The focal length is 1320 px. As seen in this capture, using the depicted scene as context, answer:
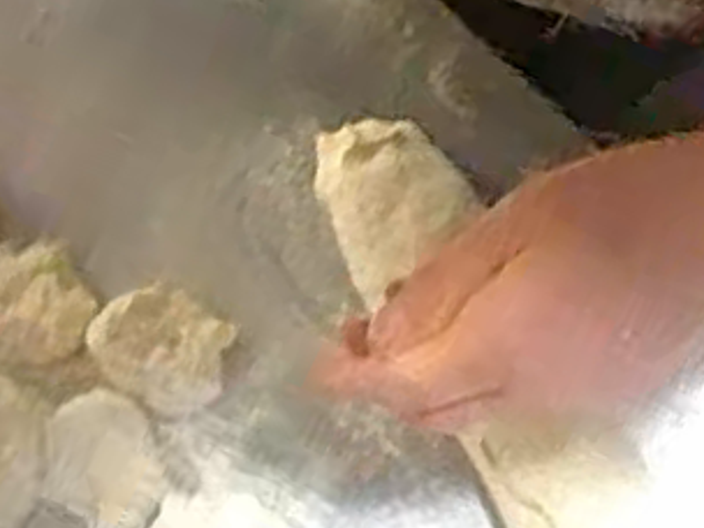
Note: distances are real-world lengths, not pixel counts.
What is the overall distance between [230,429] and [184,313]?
4.5cm

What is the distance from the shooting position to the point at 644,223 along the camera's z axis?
34.1 centimetres

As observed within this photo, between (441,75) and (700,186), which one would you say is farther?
(441,75)

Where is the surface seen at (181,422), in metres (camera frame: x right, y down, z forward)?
(-0.060, 0.056, 0.469)

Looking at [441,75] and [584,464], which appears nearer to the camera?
[584,464]

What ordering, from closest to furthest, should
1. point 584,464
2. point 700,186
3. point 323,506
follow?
1. point 700,186
2. point 584,464
3. point 323,506

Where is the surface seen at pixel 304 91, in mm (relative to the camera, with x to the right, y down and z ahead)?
(-18, -67, 507)

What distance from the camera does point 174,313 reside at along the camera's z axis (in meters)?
0.467

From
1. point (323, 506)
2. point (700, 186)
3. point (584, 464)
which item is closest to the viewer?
point (700, 186)

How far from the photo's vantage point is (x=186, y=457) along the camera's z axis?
18.42 inches

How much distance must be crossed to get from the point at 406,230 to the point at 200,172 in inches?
6.54

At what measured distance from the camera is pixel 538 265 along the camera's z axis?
0.348 metres

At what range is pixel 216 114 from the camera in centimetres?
59.2

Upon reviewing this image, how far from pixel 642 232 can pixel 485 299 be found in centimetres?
4.5

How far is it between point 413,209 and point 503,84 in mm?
77

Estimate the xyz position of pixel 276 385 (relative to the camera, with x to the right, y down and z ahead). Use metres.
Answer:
(-0.027, 0.044, 0.480)

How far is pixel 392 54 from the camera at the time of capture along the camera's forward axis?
1.656 feet

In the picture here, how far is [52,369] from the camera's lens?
46.8 cm

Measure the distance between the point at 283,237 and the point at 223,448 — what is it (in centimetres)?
8.1

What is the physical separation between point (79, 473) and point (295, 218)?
0.393ft

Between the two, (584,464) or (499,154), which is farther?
(499,154)

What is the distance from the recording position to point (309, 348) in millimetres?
486

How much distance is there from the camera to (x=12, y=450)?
466mm
